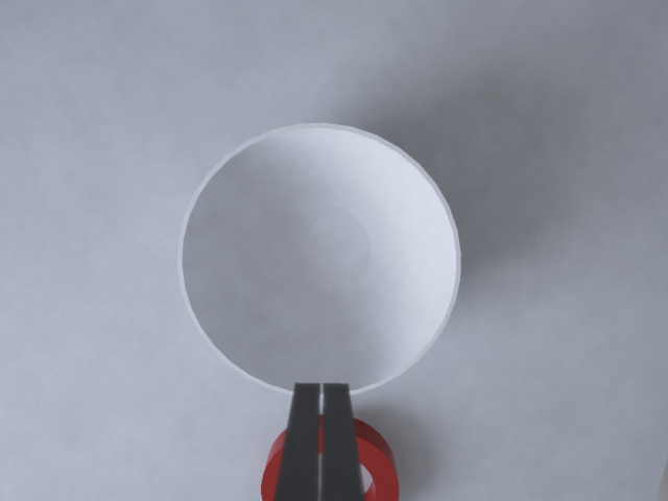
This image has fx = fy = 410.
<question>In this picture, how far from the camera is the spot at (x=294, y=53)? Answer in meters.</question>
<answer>0.289m</answer>
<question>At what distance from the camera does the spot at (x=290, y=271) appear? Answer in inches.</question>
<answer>12.6in</answer>
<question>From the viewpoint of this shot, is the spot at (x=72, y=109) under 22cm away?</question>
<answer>no</answer>
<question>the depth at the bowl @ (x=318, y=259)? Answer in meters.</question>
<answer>0.317m</answer>
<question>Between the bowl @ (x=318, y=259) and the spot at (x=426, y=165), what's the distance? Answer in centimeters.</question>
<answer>10.8cm</answer>
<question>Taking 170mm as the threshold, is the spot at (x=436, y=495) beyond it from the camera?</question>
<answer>yes</answer>
